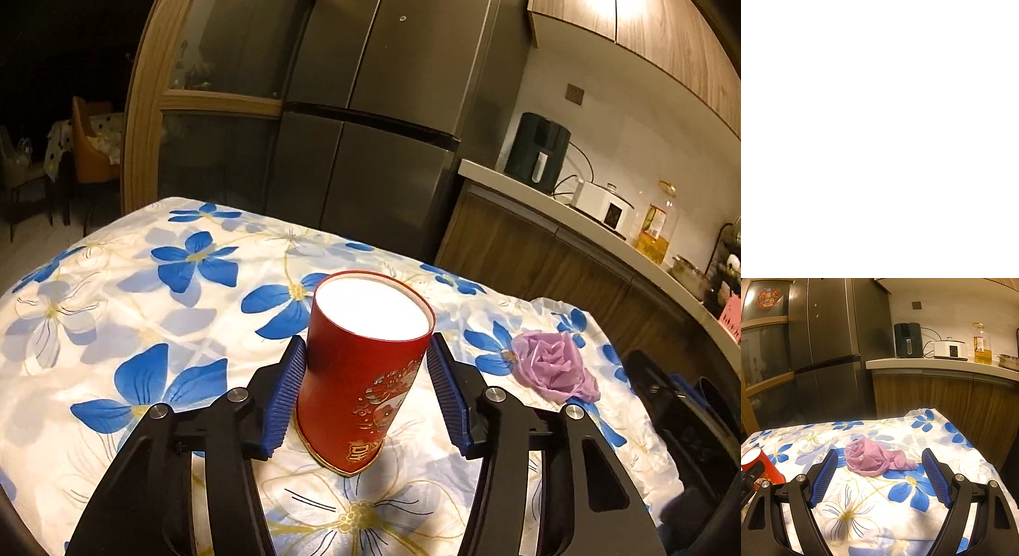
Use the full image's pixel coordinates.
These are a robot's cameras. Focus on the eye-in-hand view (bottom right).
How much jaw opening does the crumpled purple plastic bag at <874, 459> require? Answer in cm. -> 5.1 cm.
